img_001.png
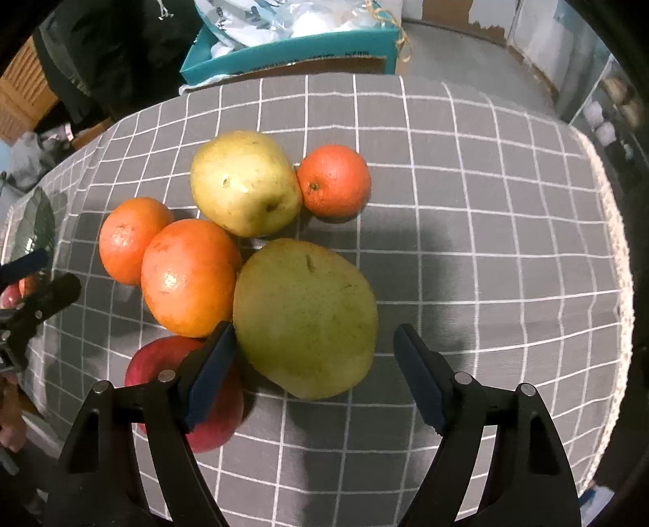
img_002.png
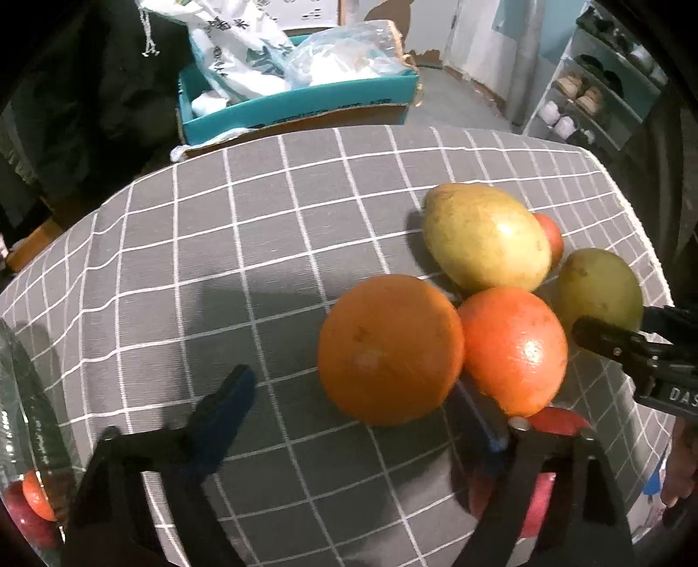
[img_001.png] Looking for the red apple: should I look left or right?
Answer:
left
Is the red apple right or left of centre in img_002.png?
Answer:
right
